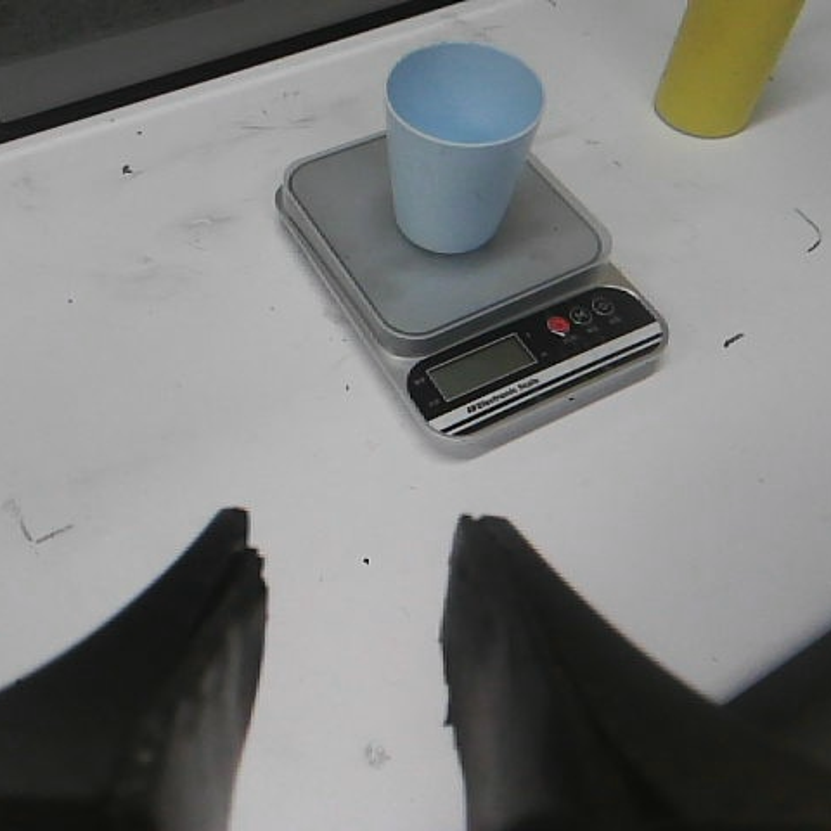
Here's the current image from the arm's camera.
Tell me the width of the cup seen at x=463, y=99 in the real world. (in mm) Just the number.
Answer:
66
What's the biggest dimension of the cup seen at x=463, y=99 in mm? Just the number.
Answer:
100
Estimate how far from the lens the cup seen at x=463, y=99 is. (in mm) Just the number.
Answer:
433
